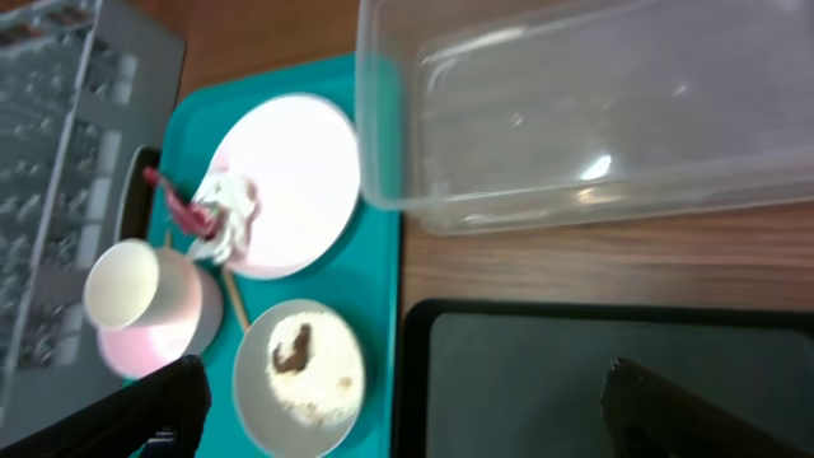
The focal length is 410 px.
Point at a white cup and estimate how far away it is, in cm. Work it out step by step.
Pixel: (140, 284)
Edge pixels: (140, 241), (140, 326)
Size in the image = 326 - 241 = 85 px
True size ≈ 7.3 cm
Depth = focal length * true size / size in the image = 410 * 7.3 / 85 = 35.2 cm
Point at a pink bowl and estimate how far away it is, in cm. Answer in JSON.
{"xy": [140, 349], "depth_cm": 40.3}
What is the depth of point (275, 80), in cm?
45.0
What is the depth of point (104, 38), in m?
0.452
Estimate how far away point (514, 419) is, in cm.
29.7
